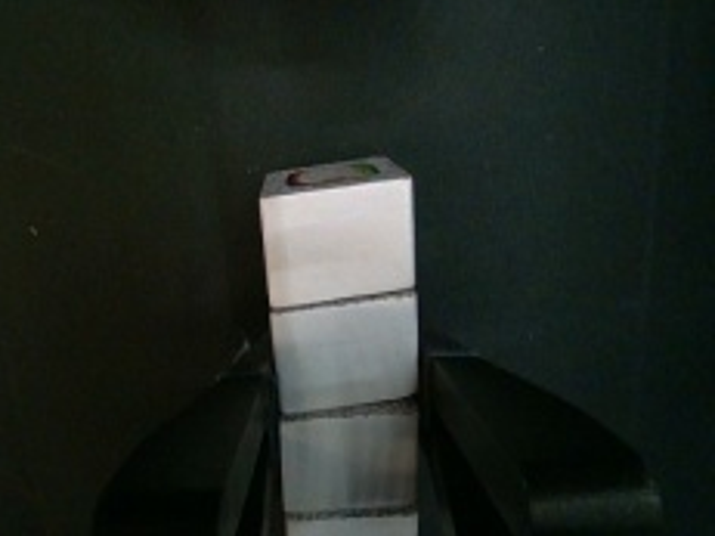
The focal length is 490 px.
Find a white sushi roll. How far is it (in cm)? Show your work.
Pixel: (338, 286)
Edges: (264, 241), (411, 221)
Apparent span = √((411 − 264)² + (241 − 221)²) = 148 px
True span ≈ 3.6 cm
Depth = focal length × true span / apparent span = 490 × 3.6 / 148 = 11.9 cm
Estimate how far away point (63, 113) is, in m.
0.150
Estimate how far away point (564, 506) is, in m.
0.071
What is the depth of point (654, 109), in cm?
16.2
